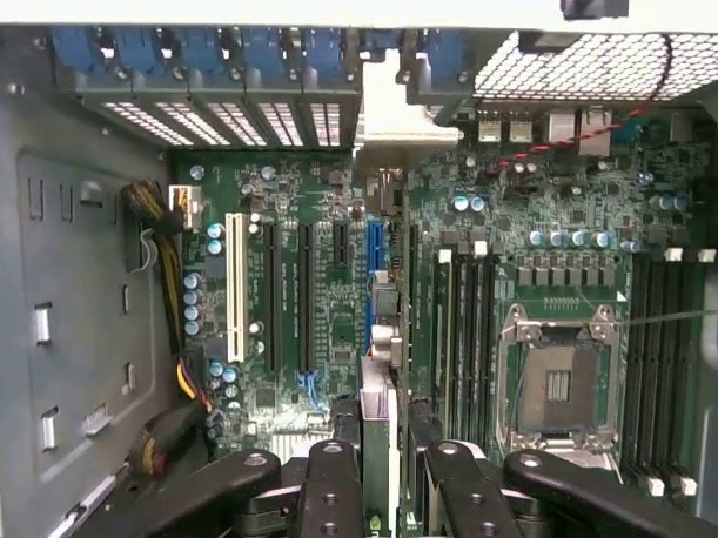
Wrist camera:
[request] What's the depth of the point at (576, 355) in this frame, in metres? Answer in JSON.
[reply] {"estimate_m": 0.282}
[request] Work out how far the spot at (383, 384) is from the camera's viewpoint. Measure in metres. Answer in JSON.
[reply] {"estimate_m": 0.144}
[request] From this vantage point, how far off is the processor socket at (562, 384), in metres? Answer in JSON.
[reply] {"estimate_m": 0.285}
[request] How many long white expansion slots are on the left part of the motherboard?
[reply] There is one long white expansion slot.
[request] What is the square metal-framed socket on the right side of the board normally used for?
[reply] Holding the computer's processor
[request] Work out how far the processor socket at (562, 384) is from the spot at (383, 384). Measure in metres. Answer in JSON.
[reply] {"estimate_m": 0.187}
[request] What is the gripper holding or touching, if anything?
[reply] An upright green circuit board card
